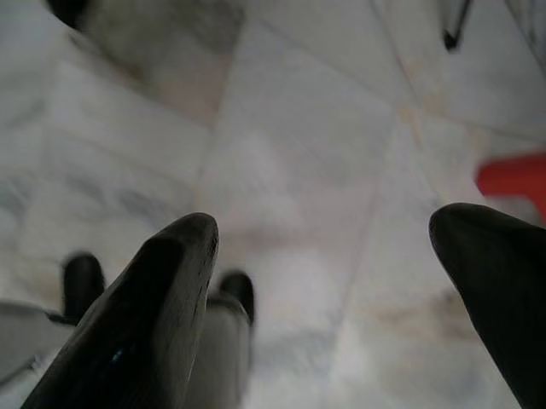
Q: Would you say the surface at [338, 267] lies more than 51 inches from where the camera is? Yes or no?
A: no
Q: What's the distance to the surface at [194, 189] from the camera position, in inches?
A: roughly 24.6 inches
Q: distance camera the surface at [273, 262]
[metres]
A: roughly 0.626 metres
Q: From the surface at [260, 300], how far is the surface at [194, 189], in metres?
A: roughly 0.232 metres
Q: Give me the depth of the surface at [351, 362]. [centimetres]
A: roughly 62.7 centimetres
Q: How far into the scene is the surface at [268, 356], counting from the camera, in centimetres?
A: roughly 61.9 centimetres
